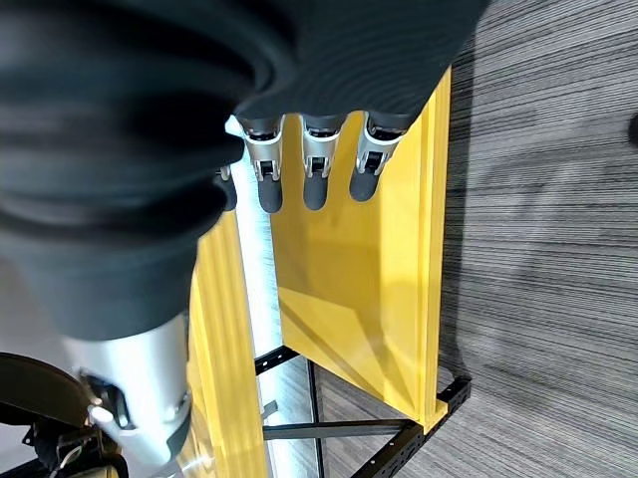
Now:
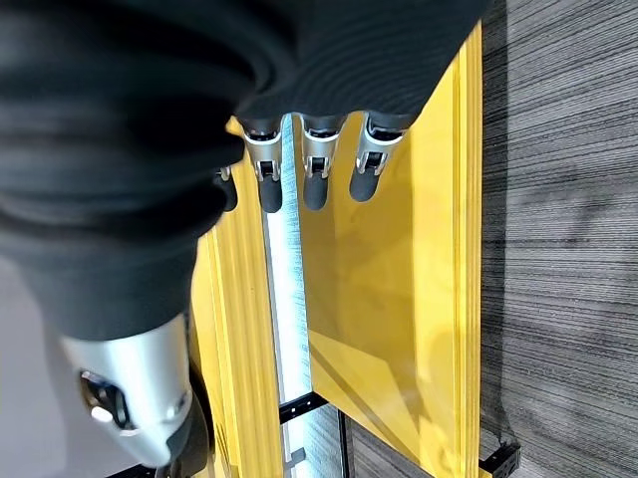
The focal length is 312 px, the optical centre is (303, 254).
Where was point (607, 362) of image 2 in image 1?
[551, 298]
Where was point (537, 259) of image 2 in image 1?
[494, 206]
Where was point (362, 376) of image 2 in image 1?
[330, 326]
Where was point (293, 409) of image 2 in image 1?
[265, 363]
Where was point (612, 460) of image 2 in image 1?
[551, 384]
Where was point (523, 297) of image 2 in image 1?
[480, 242]
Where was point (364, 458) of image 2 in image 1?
[332, 403]
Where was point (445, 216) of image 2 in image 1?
[411, 163]
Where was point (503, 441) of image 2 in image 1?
[457, 376]
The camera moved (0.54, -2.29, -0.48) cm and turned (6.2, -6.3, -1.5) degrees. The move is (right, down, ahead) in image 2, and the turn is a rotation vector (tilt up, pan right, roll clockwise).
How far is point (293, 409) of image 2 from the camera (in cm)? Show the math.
Match in image 1: (265, 363)
Lens distortion: small
Corrected for the turn = (265, 363) rotated by (-6.2, 6.3, 1.5) degrees = (295, 401)
Shift in y = 401 - 409 = -8 px, too small to triangulate
Depth by eye: about 79.6 cm
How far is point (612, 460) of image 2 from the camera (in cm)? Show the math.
Match in image 1: (551, 384)
Lens distortion: too large to triangulate
Depth by eye: about 45.2 cm
